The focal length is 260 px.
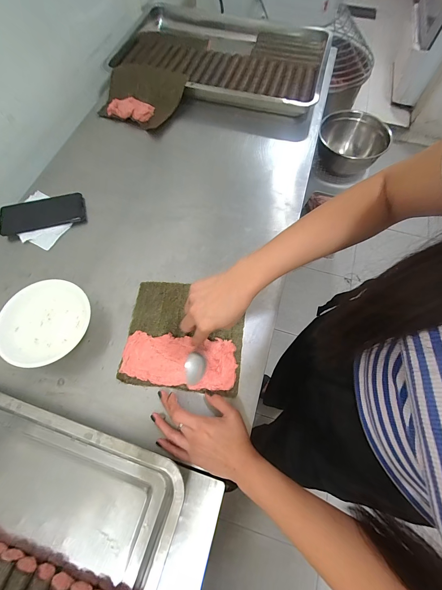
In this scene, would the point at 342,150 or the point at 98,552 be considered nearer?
the point at 98,552

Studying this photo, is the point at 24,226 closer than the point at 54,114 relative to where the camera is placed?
Yes

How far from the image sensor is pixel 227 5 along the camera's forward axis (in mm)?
937

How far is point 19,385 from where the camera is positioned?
0.425m

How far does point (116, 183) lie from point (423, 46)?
6.544 feet

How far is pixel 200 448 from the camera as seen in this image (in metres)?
0.360

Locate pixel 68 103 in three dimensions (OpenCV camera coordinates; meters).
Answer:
(-0.412, -0.517, 0.699)

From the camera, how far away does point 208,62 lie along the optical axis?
2.477ft

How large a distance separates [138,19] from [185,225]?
75.8 cm

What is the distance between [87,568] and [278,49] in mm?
1234

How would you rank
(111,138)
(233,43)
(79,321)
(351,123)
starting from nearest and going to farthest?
(79,321) → (111,138) → (233,43) → (351,123)

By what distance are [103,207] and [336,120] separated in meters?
1.027

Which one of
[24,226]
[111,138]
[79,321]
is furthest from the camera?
[111,138]

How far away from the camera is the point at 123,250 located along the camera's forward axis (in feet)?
1.707

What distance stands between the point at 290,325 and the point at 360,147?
83.2cm

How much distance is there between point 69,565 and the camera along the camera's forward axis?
337 mm

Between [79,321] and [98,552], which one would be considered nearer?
[98,552]

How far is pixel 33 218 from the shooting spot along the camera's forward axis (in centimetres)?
54.6

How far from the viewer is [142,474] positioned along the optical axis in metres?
0.374

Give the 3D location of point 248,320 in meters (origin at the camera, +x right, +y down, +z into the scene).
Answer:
(0.049, 0.047, 0.467)

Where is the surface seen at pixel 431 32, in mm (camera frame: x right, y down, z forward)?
(1141, -1421, 1405)

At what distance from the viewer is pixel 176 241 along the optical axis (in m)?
0.532

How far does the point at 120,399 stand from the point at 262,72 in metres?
0.900
